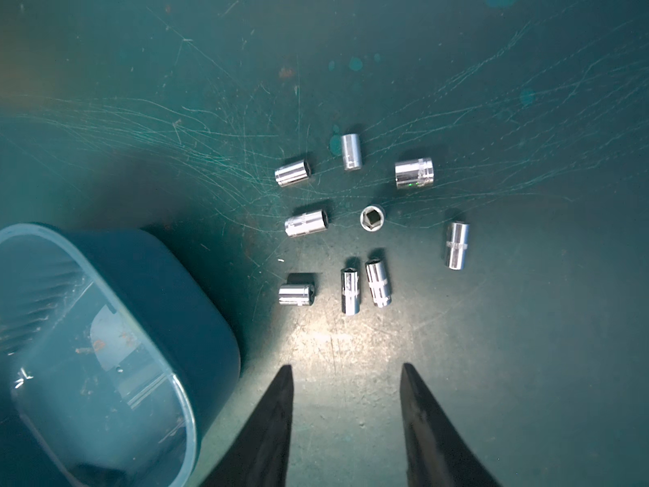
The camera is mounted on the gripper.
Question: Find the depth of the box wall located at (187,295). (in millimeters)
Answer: 191 mm.

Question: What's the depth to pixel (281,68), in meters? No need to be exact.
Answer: 0.17 m.

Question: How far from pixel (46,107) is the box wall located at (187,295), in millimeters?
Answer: 184 mm.

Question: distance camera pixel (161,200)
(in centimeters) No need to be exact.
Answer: 21 cm.

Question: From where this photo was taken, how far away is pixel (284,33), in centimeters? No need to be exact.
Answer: 17 cm.

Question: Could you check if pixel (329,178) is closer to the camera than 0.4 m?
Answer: Yes.

